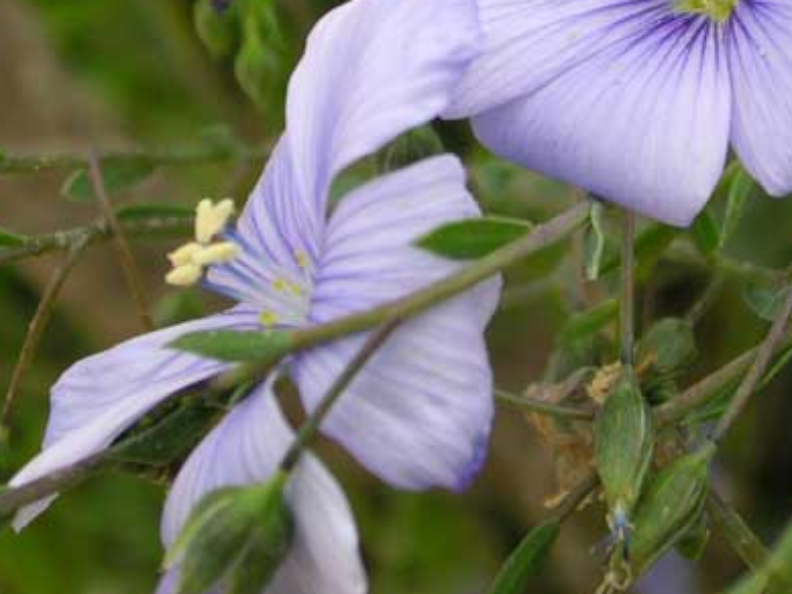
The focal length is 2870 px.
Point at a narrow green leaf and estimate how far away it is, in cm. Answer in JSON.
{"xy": [512, 580], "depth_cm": 18.1}
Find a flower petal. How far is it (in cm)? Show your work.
Position in the image: (416, 359)
Endpoints: (396, 171), (416, 489)
Apparent size = √((416 − 396)² + (489 − 171)²) = 319 px
True size ≈ 1.9 cm
Depth = focal length × true size ÷ apparent size = 2870 × 1.9 ÷ 319 = 17.1 cm
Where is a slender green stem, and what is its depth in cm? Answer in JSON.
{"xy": [628, 285], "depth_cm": 18.3}
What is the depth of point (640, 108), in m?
0.190
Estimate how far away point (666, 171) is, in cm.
18.5
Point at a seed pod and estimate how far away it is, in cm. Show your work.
Position in the image: (624, 450)
Endpoints: (624, 546), (628, 367)
Apparent size = √((628 − 624)² + (546 − 367)²) = 179 px
True size ≈ 1.1 cm
Depth = focal length × true size ÷ apparent size = 2870 × 1.1 ÷ 179 = 17.6 cm
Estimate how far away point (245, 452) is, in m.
0.177
